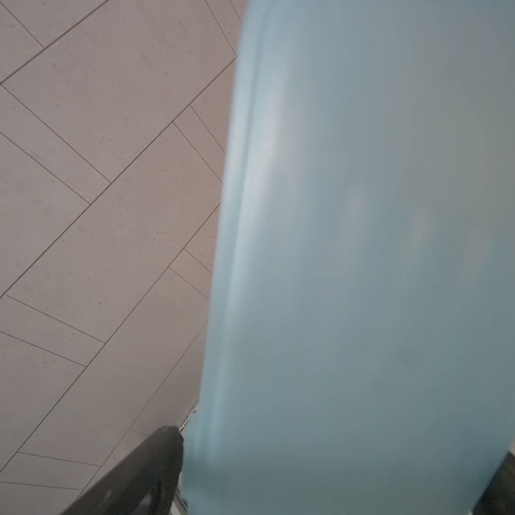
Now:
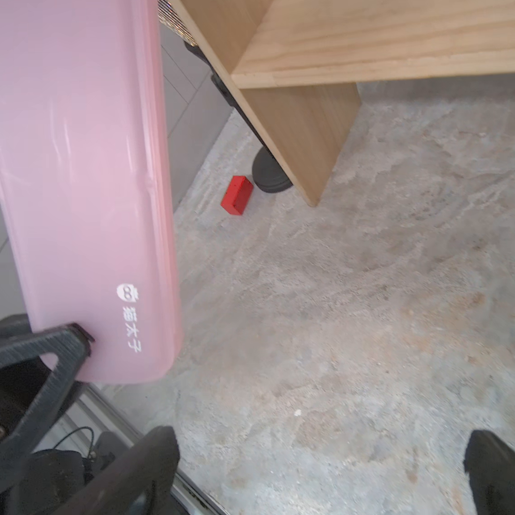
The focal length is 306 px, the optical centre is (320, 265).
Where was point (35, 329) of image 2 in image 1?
moved
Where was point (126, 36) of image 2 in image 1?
moved
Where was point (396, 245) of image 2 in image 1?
out of view
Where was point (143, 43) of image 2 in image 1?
moved
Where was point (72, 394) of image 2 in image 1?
moved
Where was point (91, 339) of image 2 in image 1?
moved
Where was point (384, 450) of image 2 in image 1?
out of view
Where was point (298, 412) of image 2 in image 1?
out of view
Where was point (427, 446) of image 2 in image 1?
out of view
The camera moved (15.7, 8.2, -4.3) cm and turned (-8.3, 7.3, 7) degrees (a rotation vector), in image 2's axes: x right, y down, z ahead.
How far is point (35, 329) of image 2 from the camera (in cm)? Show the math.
Match in image 1: it moved, so can't triangulate
Depth: about 17.3 cm
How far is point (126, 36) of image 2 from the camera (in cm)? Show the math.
Match in image 1: it moved, so can't triangulate
Depth: about 13.6 cm
